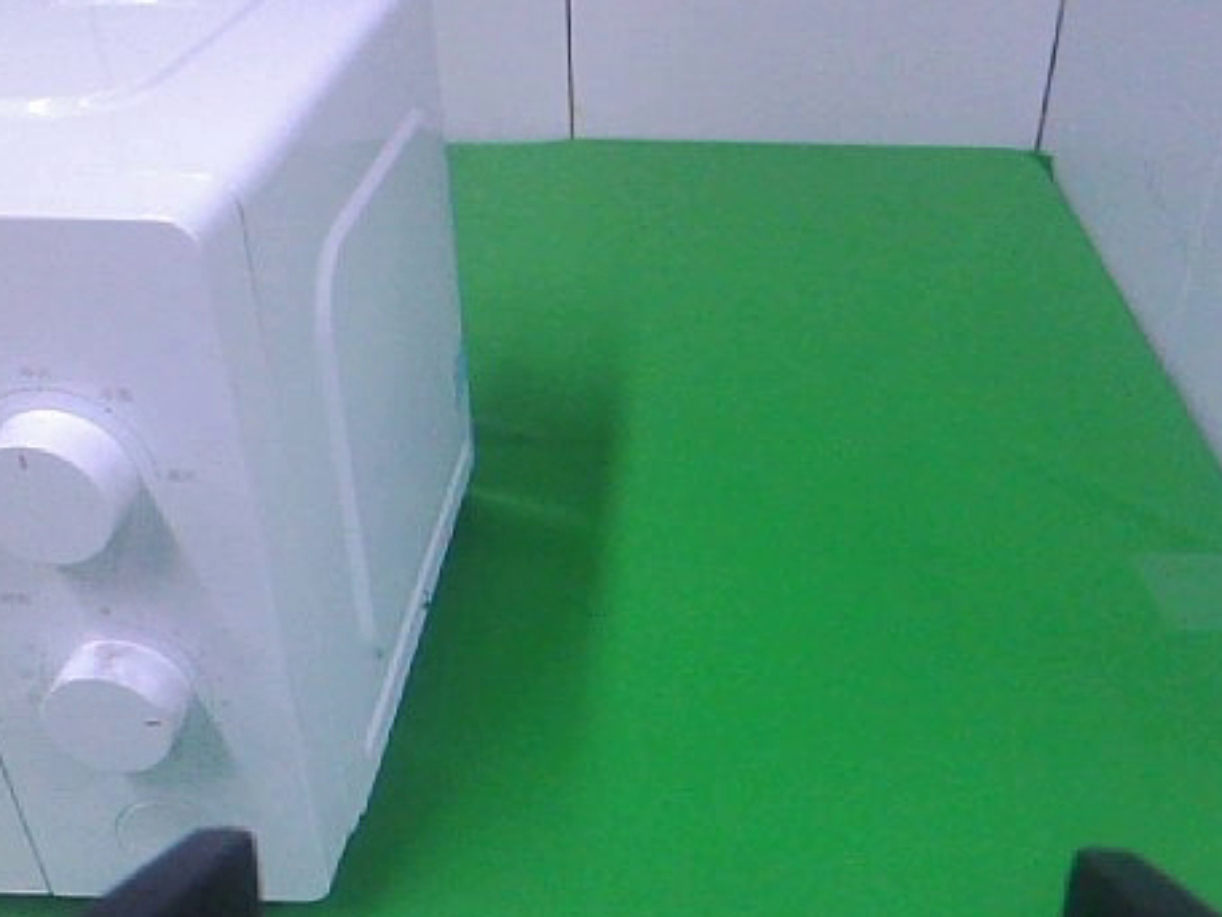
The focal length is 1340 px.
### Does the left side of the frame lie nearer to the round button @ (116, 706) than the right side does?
yes

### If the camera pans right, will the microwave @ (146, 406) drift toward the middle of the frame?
no

